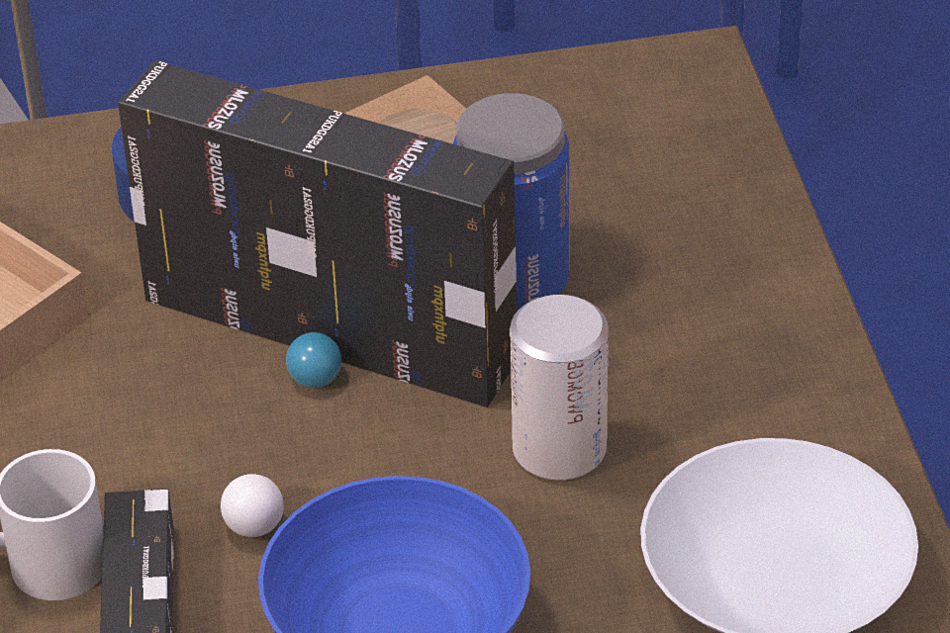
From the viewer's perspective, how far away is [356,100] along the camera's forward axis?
2.264m

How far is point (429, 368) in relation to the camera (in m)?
2.004

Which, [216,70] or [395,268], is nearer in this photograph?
[395,268]

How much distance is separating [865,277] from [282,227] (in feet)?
4.872

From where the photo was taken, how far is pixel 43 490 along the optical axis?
1897 millimetres

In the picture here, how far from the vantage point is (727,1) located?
3077 mm

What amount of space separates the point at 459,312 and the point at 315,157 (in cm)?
14.9

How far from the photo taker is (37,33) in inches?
146.38

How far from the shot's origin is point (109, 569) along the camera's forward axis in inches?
72.78

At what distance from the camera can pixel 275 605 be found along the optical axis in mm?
1823

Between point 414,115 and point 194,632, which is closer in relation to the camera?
point 194,632

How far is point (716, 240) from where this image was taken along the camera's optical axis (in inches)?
83.86

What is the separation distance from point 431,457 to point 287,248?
0.180 meters

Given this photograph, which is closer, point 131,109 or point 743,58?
point 131,109

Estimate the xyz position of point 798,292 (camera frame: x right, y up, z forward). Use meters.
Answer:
(0.240, 0.018, 2.086)

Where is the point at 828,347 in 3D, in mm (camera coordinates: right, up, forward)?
(257, -23, 2042)

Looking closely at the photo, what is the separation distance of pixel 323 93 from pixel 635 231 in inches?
11.88
